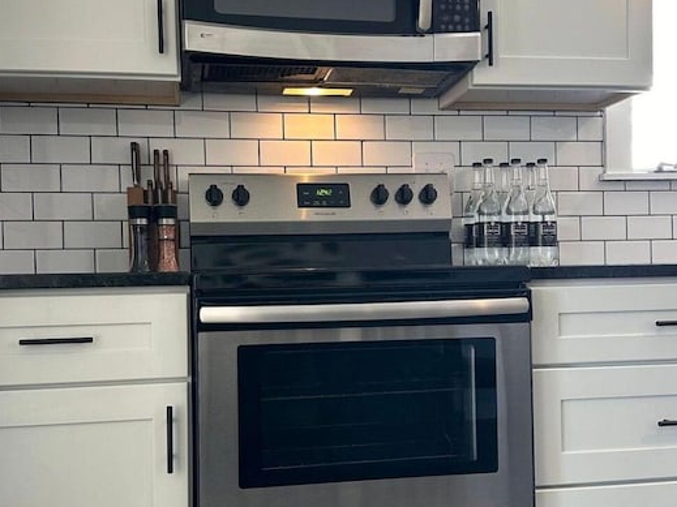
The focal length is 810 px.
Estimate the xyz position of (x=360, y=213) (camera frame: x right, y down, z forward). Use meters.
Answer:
(0.06, -0.11, 2.28)

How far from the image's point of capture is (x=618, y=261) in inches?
99.6

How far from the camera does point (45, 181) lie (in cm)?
230

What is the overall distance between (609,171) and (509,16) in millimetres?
658

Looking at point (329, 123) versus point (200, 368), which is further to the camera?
point (329, 123)

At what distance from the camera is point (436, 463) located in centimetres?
182

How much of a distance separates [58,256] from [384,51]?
3.51ft

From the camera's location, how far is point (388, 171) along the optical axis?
246cm

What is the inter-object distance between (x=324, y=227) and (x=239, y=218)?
0.77 ft

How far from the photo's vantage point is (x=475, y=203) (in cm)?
239

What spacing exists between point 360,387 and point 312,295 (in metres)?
0.24

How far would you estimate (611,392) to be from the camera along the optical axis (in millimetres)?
1889

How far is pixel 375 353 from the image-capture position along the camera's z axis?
181cm

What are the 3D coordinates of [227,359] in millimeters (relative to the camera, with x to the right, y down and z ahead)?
(-238, 227, 1737)

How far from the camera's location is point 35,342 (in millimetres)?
1675

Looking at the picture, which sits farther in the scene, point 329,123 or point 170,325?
point 329,123

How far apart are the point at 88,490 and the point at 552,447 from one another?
1.05 meters

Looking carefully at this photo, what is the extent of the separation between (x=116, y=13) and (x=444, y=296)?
3.49 feet

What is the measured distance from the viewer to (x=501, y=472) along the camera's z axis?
6.00 feet

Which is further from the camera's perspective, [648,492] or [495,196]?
[495,196]

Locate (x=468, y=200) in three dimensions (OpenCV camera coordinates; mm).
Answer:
(394, -161, 2431)
